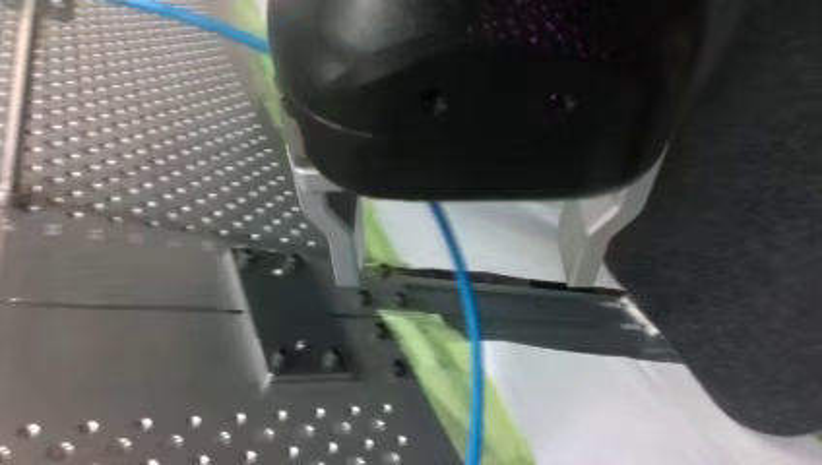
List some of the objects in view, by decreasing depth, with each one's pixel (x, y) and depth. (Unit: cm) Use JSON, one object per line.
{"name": "green tape", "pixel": [262, 68], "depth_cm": 62.6}
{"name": "white paper sheet", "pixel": [512, 239], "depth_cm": 57.8}
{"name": "black foam mat", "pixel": [724, 254], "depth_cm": 53.0}
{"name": "green tape", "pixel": [379, 247], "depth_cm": 44.4}
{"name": "white paper sheet", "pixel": [572, 409], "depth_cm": 39.4}
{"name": "green tape", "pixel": [439, 357], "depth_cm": 36.2}
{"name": "metal rod", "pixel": [26, 33], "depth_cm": 26.4}

